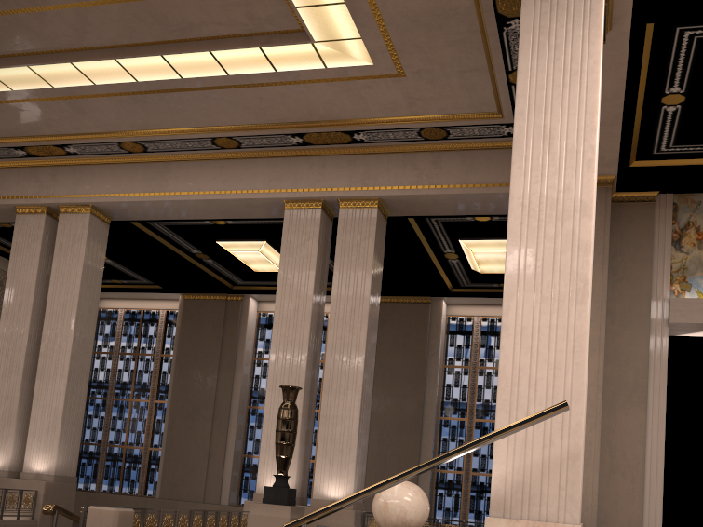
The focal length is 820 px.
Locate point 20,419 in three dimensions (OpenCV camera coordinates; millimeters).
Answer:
(-6393, 2990, 15517)

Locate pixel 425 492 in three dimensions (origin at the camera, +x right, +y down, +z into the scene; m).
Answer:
(1.83, 5.55, 19.50)

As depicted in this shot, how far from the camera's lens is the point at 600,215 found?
12754mm

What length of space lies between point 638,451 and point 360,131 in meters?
6.83

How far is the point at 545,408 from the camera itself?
656cm

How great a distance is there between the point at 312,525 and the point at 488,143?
6977 millimetres

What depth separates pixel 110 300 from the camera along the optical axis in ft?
79.3

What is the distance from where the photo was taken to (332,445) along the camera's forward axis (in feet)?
44.4

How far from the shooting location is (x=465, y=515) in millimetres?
19612

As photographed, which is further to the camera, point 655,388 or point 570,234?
point 655,388

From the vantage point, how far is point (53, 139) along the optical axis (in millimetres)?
15673

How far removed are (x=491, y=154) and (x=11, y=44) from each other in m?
7.69

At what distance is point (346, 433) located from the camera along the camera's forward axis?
13.5m

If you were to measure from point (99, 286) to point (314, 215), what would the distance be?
482cm

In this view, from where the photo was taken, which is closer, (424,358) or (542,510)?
(542,510)

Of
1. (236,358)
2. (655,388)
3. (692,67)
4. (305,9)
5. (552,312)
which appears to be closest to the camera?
(552,312)

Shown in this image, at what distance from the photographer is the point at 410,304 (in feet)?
68.7

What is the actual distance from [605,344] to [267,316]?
1167cm

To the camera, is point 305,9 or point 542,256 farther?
point 305,9

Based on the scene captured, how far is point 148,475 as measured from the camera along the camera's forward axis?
73.0 ft

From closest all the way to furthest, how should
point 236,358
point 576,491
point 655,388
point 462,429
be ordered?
point 576,491 < point 655,388 < point 462,429 < point 236,358

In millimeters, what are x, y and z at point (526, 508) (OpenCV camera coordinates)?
(1399, 1943, 6353)

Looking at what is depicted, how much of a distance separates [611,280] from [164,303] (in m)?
14.2
